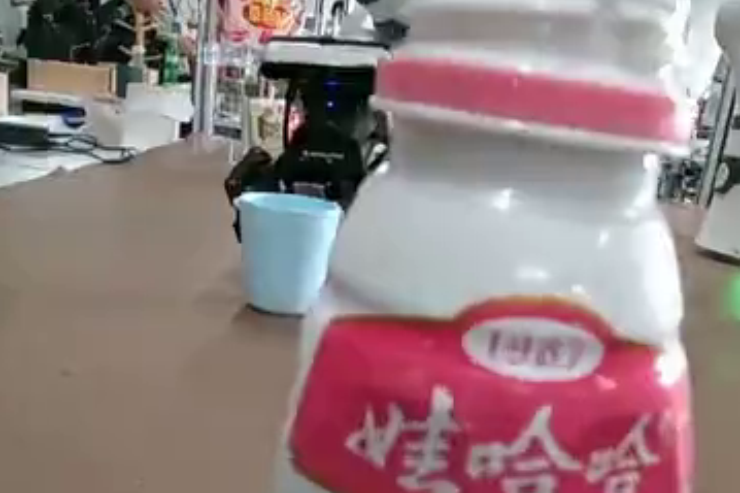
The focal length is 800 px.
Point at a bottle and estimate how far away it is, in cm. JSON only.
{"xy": [481, 491], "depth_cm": 8.9}
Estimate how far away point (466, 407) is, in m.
0.088
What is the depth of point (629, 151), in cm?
8.9
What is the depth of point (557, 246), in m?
0.089
